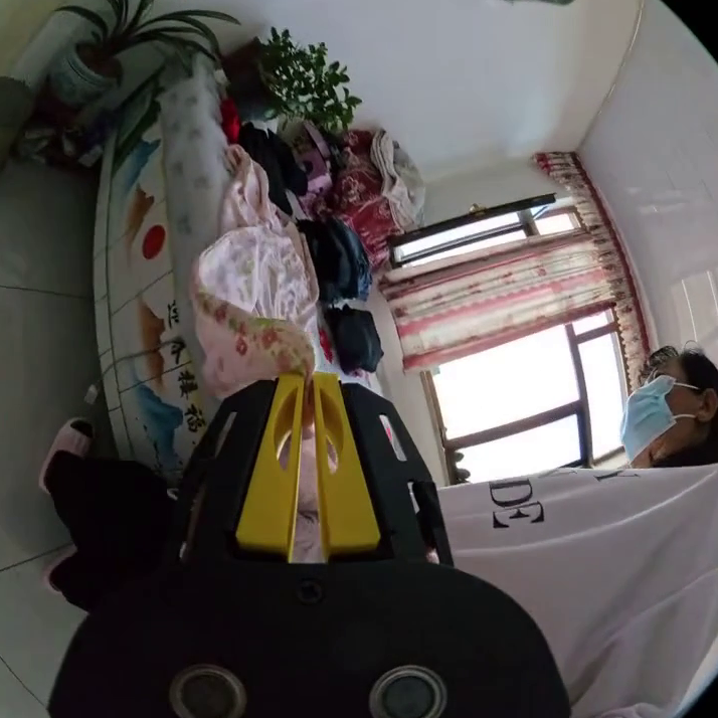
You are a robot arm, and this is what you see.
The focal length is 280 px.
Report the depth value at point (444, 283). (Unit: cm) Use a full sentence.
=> Point (444, 283) appears at a camera distance of 272.5 centimetres.
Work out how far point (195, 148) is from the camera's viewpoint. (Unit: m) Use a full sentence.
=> The camera is separated from point (195, 148) by 0.603 metres.
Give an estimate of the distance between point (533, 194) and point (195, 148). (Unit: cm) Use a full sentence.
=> Going straight from point (533, 194) to point (195, 148) covers 334.8 centimetres.
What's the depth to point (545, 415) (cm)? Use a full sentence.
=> Point (545, 415) has a depth from the camera of 285.0 centimetres.
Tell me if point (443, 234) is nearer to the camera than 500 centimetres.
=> yes
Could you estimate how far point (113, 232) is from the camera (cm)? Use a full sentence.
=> The range from the camera to point (113, 232) is 67.0 centimetres.
